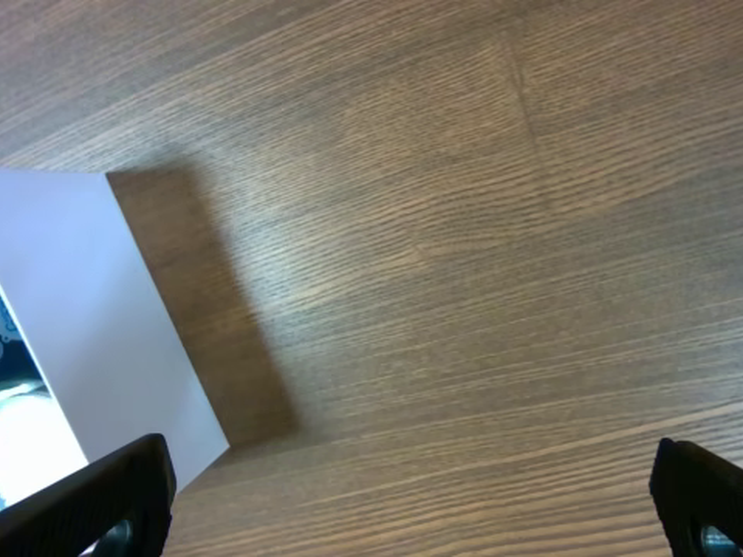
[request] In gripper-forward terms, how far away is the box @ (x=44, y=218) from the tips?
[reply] Approx. 171 millimetres.
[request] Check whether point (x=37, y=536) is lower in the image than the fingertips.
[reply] Yes.
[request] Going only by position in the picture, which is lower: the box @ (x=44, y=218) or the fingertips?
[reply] The fingertips.
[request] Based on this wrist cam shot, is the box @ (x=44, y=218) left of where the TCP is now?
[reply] Yes.
